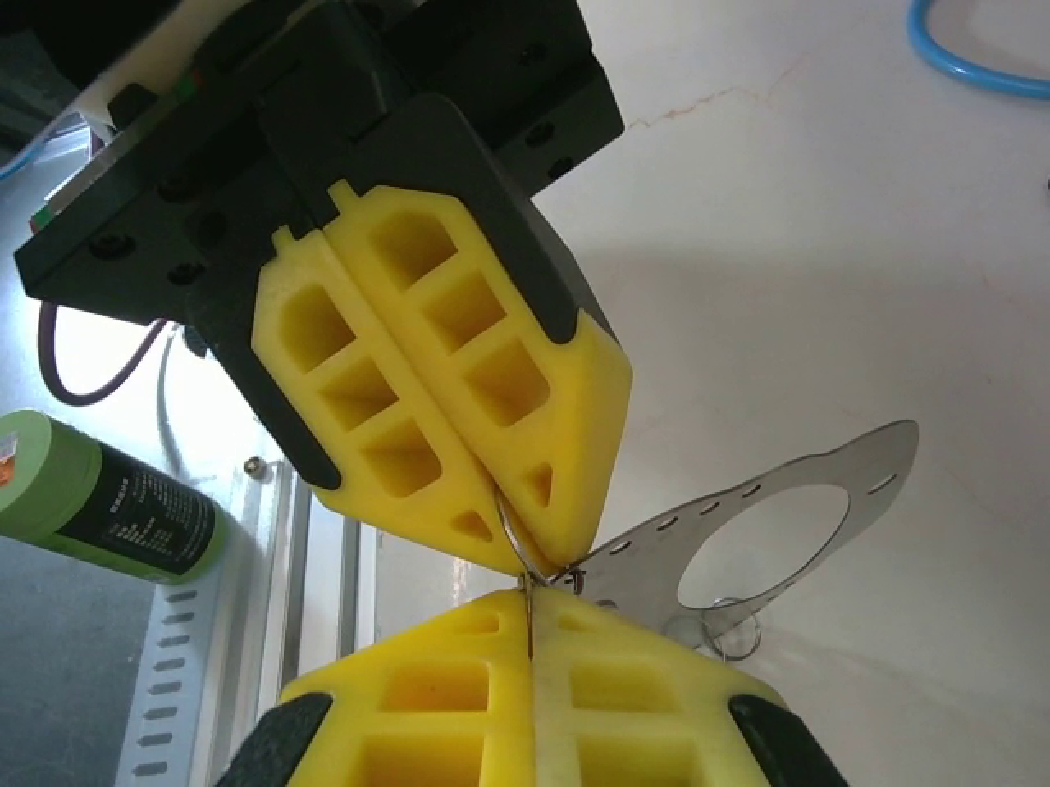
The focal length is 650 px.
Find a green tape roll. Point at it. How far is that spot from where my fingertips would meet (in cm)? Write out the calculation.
Where the fingertips would meet: pixel (531, 623), depth ≈ 9.4 cm
Green tape roll: pixel (99, 500), depth ≈ 26.5 cm
Forward = object depth - fingertip depth = 26.5 - 9.4 = 17.1 cm
Right of the fingertips ≈ -17.7 cm
Down from the fingertips ≈ 1.1 cm
Straight-line distance = sqrt(forward^2 + right^2 + down^2) = sqrt(17.1^2 + (-17.7)^2 + 1.1^2) = 24.6 cm
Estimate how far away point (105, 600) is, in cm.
33.9
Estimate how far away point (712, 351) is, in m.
0.31
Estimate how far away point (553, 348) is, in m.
0.09
